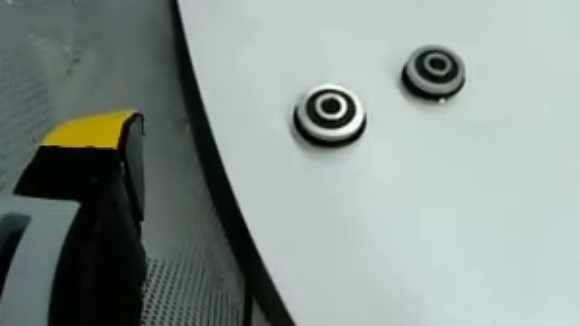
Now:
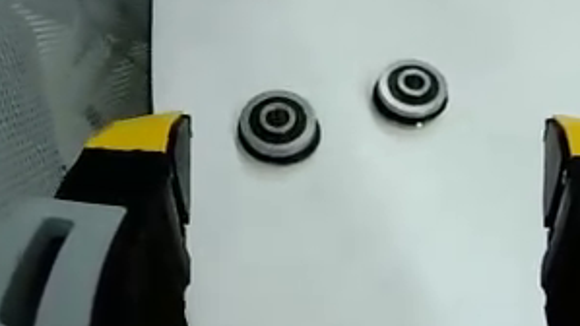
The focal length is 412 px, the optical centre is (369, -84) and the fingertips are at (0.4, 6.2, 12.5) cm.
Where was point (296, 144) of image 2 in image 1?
[348, 129]
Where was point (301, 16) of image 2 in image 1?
[323, 12]
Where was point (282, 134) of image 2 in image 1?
[335, 120]
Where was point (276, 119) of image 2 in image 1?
[330, 107]
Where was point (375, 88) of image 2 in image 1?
[404, 71]
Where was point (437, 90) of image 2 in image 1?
[457, 69]
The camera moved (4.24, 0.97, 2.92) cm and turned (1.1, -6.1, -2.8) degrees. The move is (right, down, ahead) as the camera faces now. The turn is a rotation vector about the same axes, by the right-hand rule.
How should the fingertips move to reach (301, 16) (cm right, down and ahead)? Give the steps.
In image 1: (323, 12)
Lens distortion: small
Corrected for the turn = (323, 12) rotated by (-1.1, 6.1, 2.8) degrees = (362, 18)
Parallax in x = 362 - 301 = 61 px
Pixels from centre = 362 - 369 = -7 px
Depth = (focal length × move right - pixels from centre × move ahead) / parallax = (412 × 4.24 - (-7) × 2.92) / 61 = (1746.88 - (-20.44)) / 61 = 1767.32 / 61 = 29.0 cm
Right of the camera ≈ -4.9 cm
Down from the camera ≈ 7.3 cm
From the fingertips = (right, down, depth) - fingertips = (-4.9, 7.3, 29.0) - (0.4, 6.2, 12.5) = (-5.3, 1.1, 16.5) cm
Is that point where the fingertips would close? no
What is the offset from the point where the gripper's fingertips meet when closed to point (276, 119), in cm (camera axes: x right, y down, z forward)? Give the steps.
In image 1: (330, 107)
Lens distortion: significant, but it mostly cancels in the depth
Corrected for the turn = (330, 107) rotated by (-1.1, 6.1, 2.8) degrees = (364, 115)
Parallax in x = 364 - 276 = 88 px
Pixels from centre = 364 - 369 = -5 px
Depth = (focal length × move right - pixels from centre × move ahead) / parallax = (412 × 4.24 - (-5) × 2.92) / 88 = (1746.88 - (-14.6)) / 88 = 1761.48 / 88 = 20.0 cm
Right of the camera ≈ -5.0 cm
Down from the camera ≈ 11.0 cm
From the fingertips = (right, down, depth) - fingertips = (-5.0, 11.0, 20.0) - (0.4, 6.2, 12.5) = (-5.4, 4.8, 7.5) cm
Is that point where the fingertips would close? no
